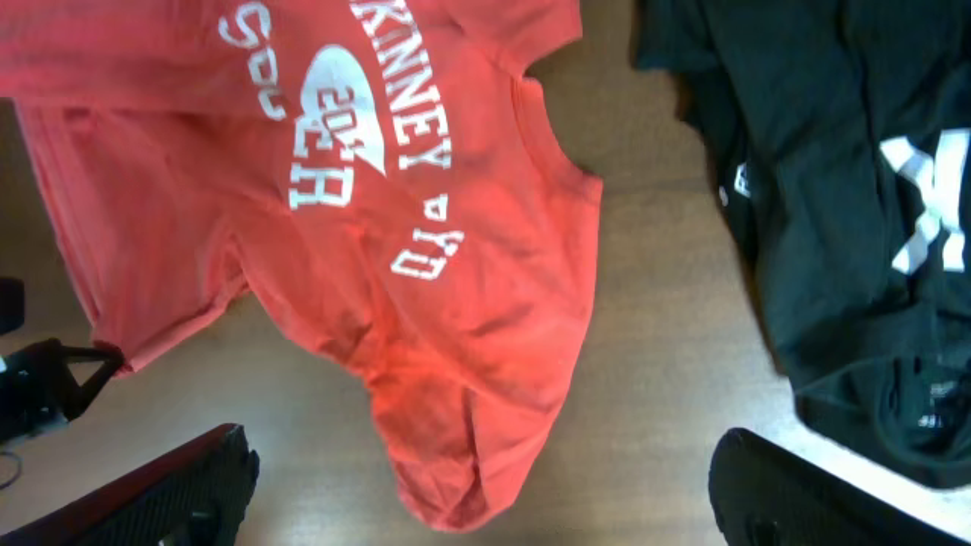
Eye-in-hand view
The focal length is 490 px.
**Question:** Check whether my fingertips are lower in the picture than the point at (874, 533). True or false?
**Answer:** False.

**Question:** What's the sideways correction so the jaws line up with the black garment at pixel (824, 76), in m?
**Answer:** Roughly 0.204 metres right for the black garment at pixel (824, 76).

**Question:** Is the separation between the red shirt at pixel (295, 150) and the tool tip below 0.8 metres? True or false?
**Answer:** True.

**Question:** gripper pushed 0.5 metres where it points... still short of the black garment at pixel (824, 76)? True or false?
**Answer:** False.

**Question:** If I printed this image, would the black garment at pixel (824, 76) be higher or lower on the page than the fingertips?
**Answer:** In the image, the black garment at pixel (824, 76) appears higher than the fingertips.

